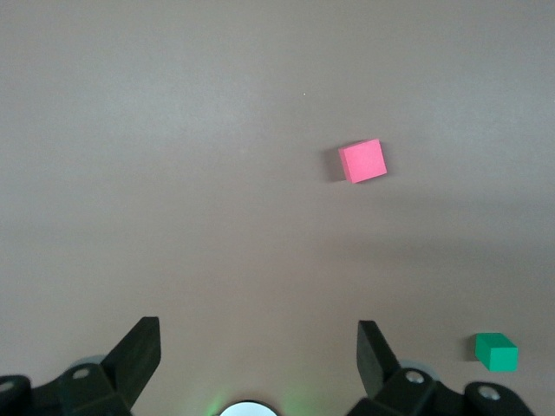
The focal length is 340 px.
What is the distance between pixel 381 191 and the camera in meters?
0.62

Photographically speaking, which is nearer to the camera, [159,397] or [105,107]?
[105,107]

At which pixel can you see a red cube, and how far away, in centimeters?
(362, 161), 55.1 centimeters

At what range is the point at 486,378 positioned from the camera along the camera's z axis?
68.2 cm

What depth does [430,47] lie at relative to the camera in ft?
1.86

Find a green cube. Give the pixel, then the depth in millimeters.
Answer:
(495, 353), 621 millimeters

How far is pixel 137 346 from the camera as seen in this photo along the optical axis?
127 mm

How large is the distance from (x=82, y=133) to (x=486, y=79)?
727mm

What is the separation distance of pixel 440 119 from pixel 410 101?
6.1 centimetres

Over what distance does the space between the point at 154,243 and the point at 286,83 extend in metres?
0.39

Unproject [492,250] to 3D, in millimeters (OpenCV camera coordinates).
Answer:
(401, 74, 631)

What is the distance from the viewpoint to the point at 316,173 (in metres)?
0.62

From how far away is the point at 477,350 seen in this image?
0.66 m

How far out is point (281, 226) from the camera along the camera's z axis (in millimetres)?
638

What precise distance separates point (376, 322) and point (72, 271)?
24.44 inches

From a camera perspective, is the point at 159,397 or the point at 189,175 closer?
the point at 189,175

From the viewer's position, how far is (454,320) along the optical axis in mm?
661

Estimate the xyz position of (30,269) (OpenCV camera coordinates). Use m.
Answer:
(-0.506, 0.117, 0.676)

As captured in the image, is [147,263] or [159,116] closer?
[159,116]
